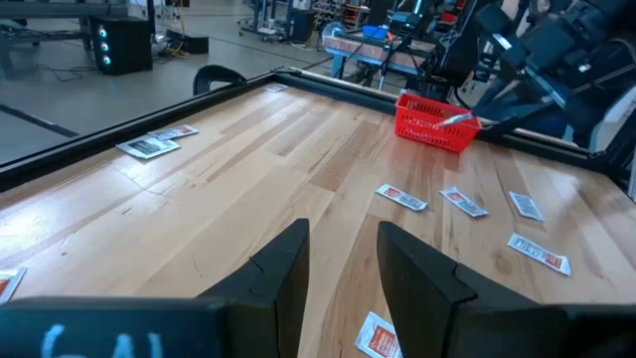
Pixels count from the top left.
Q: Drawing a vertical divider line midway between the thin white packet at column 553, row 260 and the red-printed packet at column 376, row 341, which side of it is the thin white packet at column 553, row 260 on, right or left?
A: right
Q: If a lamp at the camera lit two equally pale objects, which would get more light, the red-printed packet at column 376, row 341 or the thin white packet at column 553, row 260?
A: the red-printed packet
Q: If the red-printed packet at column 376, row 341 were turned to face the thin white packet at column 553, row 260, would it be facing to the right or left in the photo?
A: right
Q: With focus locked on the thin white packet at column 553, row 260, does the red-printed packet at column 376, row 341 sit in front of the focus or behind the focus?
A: in front of the focus
